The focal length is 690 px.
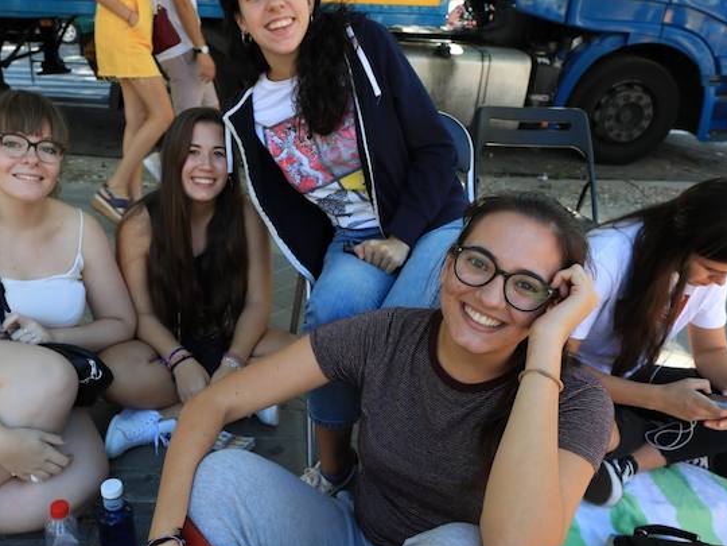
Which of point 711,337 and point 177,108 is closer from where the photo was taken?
point 711,337

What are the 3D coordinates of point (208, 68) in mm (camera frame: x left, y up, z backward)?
(1062, 1387, -4660)

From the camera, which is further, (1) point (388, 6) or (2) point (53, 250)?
(1) point (388, 6)

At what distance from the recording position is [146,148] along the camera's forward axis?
4.31 metres

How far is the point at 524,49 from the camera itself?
7.50 meters

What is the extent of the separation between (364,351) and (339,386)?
41 centimetres

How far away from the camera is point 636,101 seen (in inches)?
283

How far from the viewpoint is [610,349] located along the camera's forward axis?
94.5 inches

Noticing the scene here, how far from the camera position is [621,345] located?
2.34 meters

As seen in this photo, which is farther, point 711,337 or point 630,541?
point 711,337

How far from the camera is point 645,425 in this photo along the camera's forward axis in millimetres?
2561

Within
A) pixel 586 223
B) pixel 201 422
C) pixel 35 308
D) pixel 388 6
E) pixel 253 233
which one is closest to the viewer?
pixel 201 422

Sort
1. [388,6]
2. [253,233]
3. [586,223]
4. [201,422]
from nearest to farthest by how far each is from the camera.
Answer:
1. [201,422]
2. [253,233]
3. [586,223]
4. [388,6]

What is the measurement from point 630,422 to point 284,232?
54.3 inches

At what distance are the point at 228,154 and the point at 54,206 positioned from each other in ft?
1.90

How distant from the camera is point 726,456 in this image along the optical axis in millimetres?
2697

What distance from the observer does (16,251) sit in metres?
1.94

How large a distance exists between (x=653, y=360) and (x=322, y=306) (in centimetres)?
113

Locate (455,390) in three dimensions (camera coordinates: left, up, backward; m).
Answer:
(-0.18, -0.24, -1.44)

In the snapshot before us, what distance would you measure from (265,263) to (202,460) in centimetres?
113

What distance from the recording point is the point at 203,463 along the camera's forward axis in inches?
56.6

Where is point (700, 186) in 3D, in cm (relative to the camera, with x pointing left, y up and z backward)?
(-97, 25, -215)

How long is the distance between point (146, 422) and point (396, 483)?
1.14 meters
